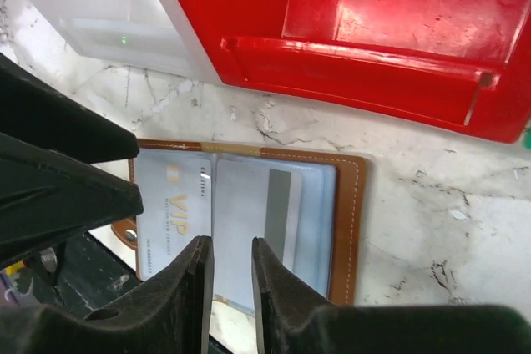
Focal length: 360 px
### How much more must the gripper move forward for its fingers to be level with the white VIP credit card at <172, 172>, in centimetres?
7.8 cm

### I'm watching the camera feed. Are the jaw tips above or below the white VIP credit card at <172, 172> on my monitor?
below

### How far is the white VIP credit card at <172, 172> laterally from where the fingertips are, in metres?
left by 0.040 m

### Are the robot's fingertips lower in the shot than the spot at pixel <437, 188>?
yes

